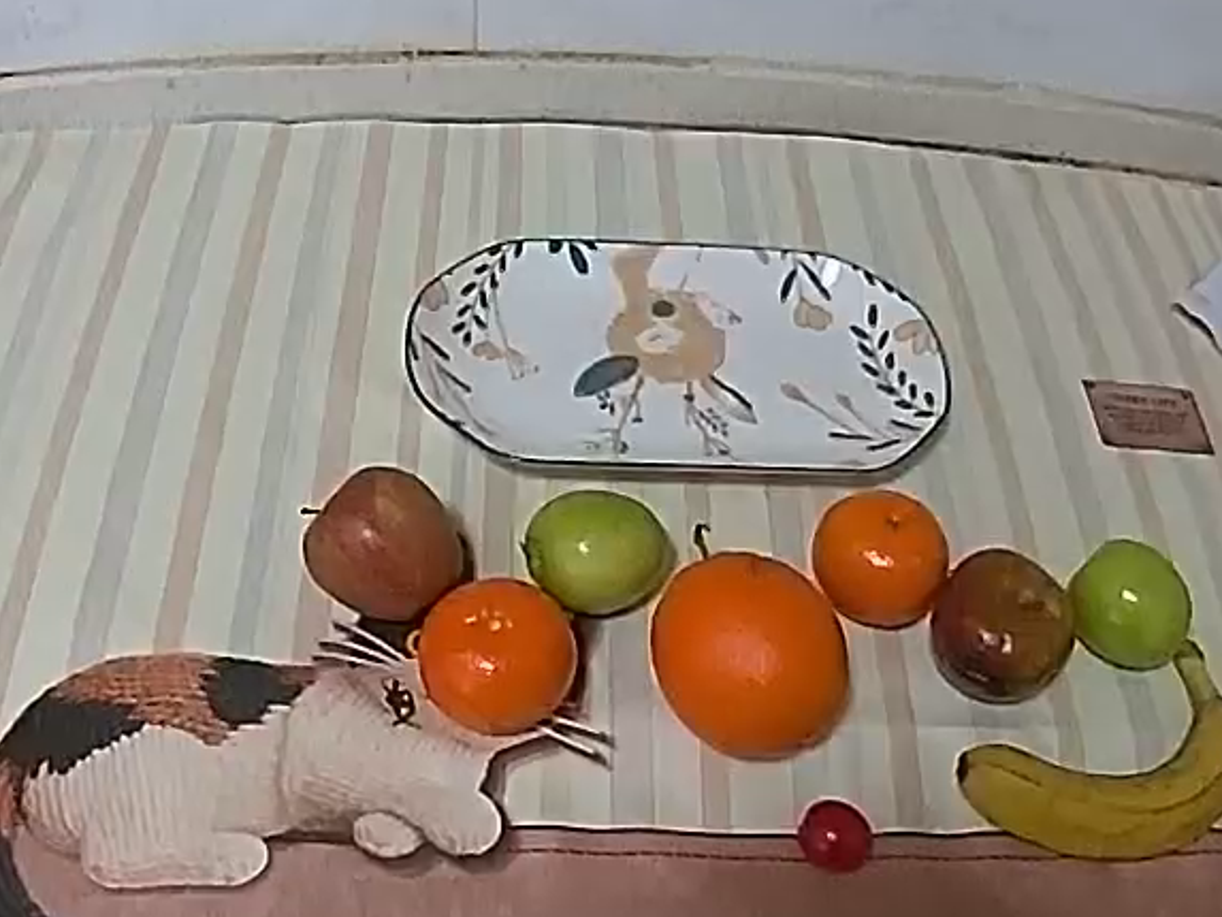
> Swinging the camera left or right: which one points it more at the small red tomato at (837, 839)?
right
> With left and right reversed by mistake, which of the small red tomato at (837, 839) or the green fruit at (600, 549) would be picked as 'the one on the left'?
the small red tomato
